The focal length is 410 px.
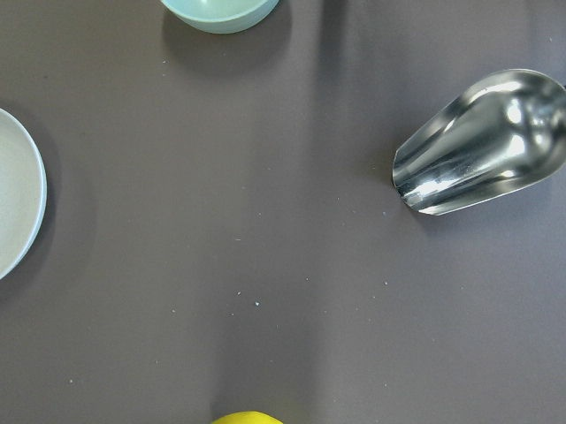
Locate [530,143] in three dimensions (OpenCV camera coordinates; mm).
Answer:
(201, -55, 333)

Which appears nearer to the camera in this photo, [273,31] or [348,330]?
[348,330]

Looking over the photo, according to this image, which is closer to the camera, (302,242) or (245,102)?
(302,242)

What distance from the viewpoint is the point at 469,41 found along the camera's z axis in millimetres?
383

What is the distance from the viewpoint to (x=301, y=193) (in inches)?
15.06

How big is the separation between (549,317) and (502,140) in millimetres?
154

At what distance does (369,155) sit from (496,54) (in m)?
0.15

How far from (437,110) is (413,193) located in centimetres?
8.4

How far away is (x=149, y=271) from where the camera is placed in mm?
390

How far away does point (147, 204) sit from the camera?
40.0cm

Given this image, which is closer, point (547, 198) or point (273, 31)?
point (547, 198)

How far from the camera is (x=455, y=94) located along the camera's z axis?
37.8 cm

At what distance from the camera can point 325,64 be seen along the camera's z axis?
1.303 feet

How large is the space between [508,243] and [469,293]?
0.06 m

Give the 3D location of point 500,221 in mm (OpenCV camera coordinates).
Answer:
(189, 9, 357)

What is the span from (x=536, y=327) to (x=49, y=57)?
541 mm

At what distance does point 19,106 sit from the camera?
0.43m

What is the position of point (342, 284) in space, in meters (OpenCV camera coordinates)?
(0.052, 0.067, 0.366)

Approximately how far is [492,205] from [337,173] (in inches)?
5.45

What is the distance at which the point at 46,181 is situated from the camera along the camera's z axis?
408 millimetres

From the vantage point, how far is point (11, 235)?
1.341 ft
